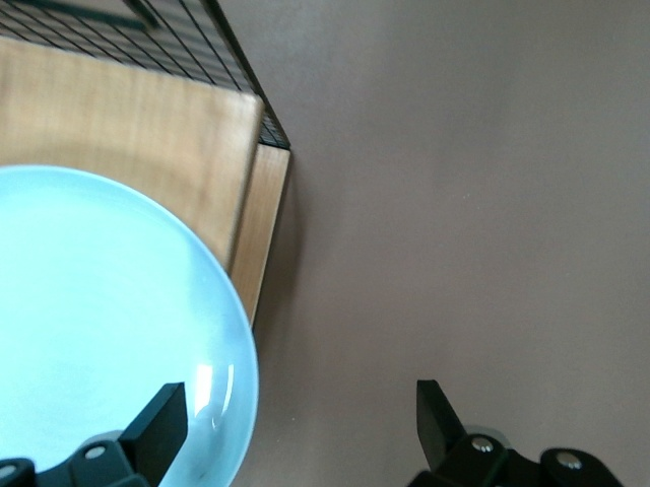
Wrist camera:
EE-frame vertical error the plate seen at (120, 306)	Up 2.9 centimetres
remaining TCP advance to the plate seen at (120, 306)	2.1 centimetres
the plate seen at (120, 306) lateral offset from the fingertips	Left 8.5 centimetres
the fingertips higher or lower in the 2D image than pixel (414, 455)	Higher
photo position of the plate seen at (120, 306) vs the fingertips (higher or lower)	Higher
